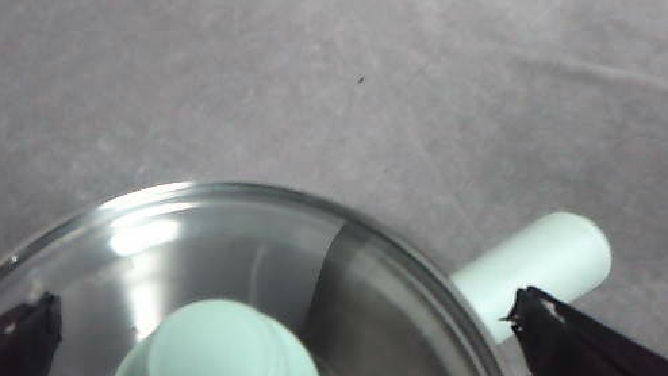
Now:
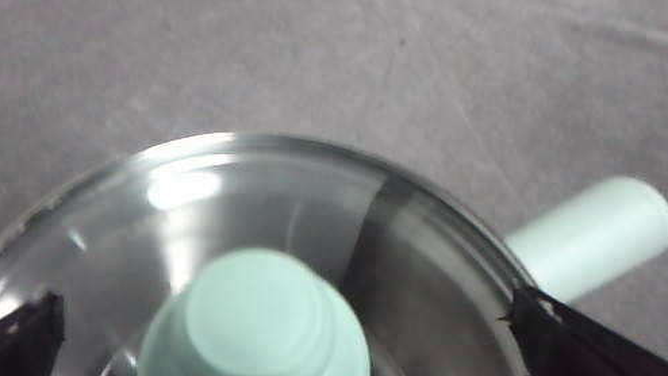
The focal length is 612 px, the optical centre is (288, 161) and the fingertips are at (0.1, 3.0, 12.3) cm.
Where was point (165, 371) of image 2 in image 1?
out of view
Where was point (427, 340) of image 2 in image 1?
out of view
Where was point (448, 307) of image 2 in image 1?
[403, 343]
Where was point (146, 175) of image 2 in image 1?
[109, 224]
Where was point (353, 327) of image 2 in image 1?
[308, 370]
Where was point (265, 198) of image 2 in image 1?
[229, 242]
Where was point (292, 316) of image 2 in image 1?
[248, 363]
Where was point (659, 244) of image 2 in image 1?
[596, 276]
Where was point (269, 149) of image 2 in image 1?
[231, 195]
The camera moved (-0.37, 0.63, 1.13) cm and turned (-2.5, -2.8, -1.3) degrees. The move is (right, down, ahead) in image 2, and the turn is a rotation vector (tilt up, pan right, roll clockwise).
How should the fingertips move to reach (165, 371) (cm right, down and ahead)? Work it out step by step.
Same point in image 1: out of view, so can't triangulate
Depth: about 12.5 cm
Right of the camera = (x - centre x) * depth / focal length = (165 - 288) * 12.5 / 612 = -2.5 cm
Down from the camera = (y - centre y) * depth / focal length = (371 - 161) * 12.5 / 612 = 4.3 cm
From the fingertips = (right, down, depth) - fingertips = (-2.5, 4.3, 12.5) - (0.1, 3.0, 12.3) = (-2.6, 1.3, 0.2) cm
Between the fingers? maybe
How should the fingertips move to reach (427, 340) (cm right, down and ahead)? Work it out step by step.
Same point in image 1: out of view, so can't triangulate
Depth: about 17.8 cm
Right of the camera = (x - centre x) * depth / focal length = (427 - 288) * 17.8 / 612 = 4.0 cm
Down from the camera = (y - centre y) * depth / focal length = (340 - 161) * 17.8 / 612 = 5.2 cm
From the fingertips = (right, down, depth) - fingertips = (4.0, 5.2, 17.8) - (0.1, 3.0, 12.3) = (3.9, 2.2, 5.5) cm
Between the fingers? no
